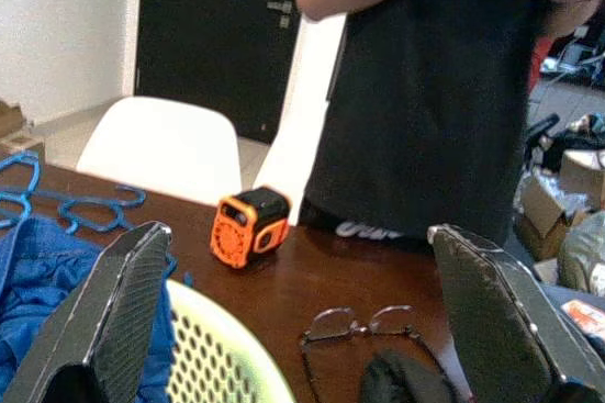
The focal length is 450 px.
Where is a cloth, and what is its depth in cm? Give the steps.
Pixel: (422, 146)
Opposite edges: (338, 74), (525, 112)
Size in the image = √((525 − 338)² + (112 − 74)²) = 191 px
Physical size ≈ 26.3 cm
Depth = focal length × physical size ÷ size in the image = 450 × 26.3 ÷ 191 = 62.0 cm
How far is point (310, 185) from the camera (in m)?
0.716
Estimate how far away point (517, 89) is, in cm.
60.1
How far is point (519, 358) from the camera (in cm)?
7.3
